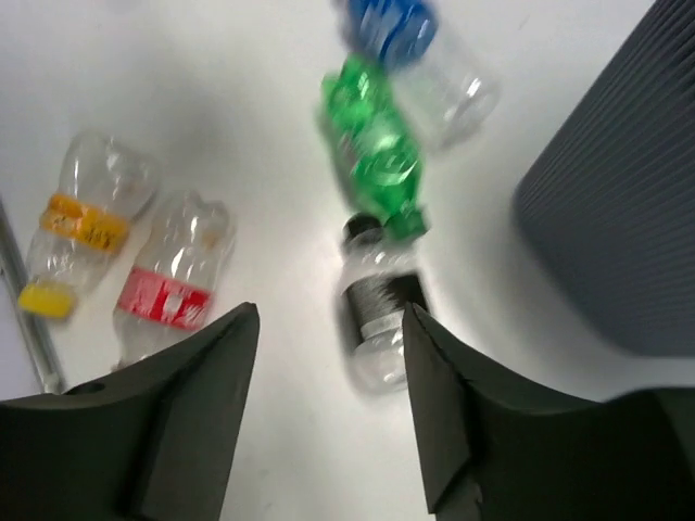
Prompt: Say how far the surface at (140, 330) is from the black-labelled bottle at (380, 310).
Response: Approximately 16.7 cm.

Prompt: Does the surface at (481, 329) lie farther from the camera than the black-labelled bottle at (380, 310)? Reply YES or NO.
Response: YES.

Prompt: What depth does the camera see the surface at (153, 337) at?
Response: Approximately 30.0 cm.

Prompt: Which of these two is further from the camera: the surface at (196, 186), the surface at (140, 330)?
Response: The surface at (196, 186).

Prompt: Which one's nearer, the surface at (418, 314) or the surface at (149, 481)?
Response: The surface at (149, 481).

